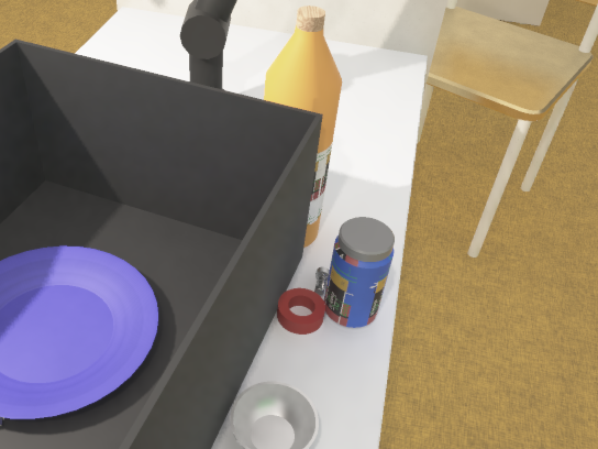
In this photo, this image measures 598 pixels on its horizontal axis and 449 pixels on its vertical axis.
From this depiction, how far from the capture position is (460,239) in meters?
1.85

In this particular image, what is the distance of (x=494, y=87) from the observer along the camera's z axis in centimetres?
155.9

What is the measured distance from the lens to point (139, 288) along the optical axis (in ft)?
2.49

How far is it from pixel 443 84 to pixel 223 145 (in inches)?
36.93

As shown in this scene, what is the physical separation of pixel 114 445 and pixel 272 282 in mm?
232

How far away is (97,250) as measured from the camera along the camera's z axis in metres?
0.80

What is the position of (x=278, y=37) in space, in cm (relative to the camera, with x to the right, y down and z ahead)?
(-4.2, -38.2, 133.0)

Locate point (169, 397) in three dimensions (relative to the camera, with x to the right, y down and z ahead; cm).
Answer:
(-9.2, 12.4, 45.5)

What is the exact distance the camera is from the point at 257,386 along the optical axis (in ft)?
2.18

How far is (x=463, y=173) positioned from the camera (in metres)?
2.08

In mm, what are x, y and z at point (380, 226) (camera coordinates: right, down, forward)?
(90, 2, 728)

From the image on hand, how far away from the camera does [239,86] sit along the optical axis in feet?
3.85

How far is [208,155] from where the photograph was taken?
0.79 metres

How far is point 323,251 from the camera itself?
34.31 inches

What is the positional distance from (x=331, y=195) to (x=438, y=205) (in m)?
1.05
